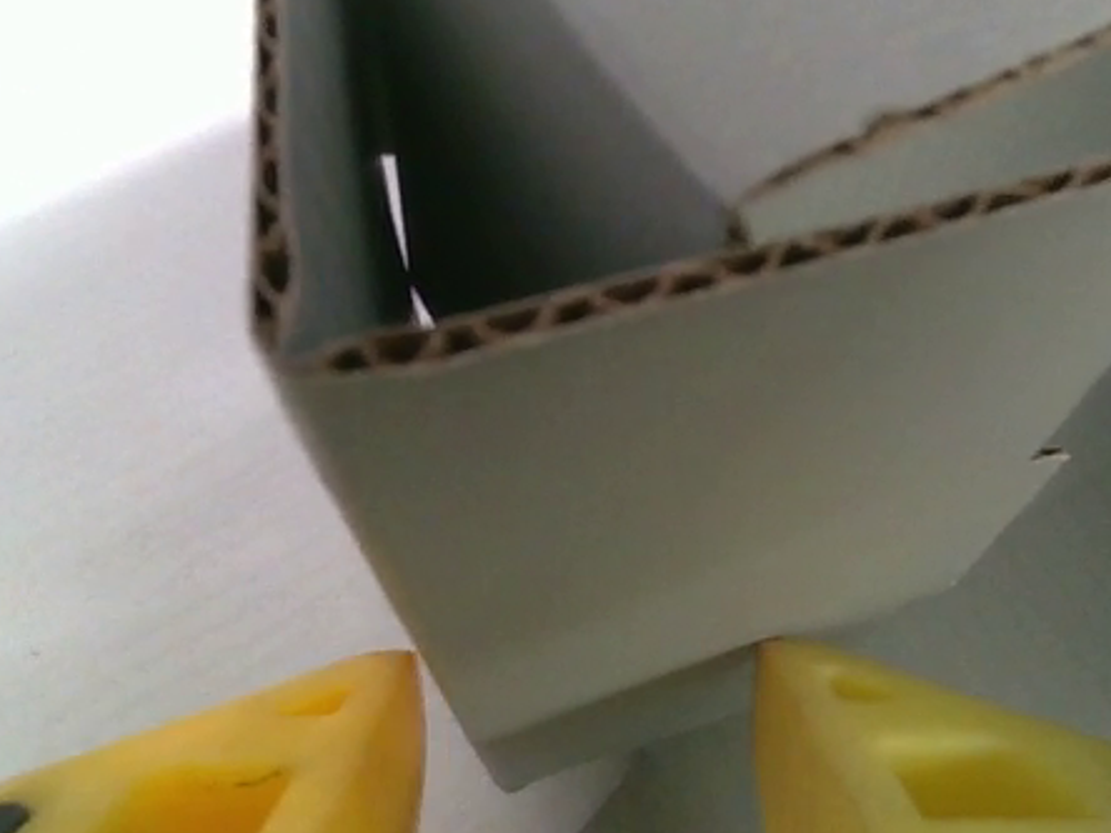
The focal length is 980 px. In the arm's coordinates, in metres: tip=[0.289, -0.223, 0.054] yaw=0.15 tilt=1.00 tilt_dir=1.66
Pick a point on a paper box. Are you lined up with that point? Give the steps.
Paper box: at (814, 128)
Where the gripper would land if lowered vertically: (546, 756)
Offset right in the picture: about 0.008 m
Offset up in the picture: about 0.020 m
Picture right, in the arm's axes = (cos(yaw), sin(yaw)) = (cos(0.15), sin(0.15)) = (0.989, 0.149)
Picture up, in the arm's axes = (-sin(yaw), cos(yaw)) = (-0.149, 0.989)
Move = offset right * picture right + offset up * picture up = 0.008 * (0.989, 0.149) + 0.020 * (-0.149, 0.989) = (0.005, 0.021) m
Goal = tip + move = (0.289, -0.223) + (0.005, 0.021) = (0.294, -0.202) m
Length of the move = sqrt(0.005^2 + 0.021^2) = 0.022 m
Lined up (within 0.02 m)? 0.022 >= 0.02, so no
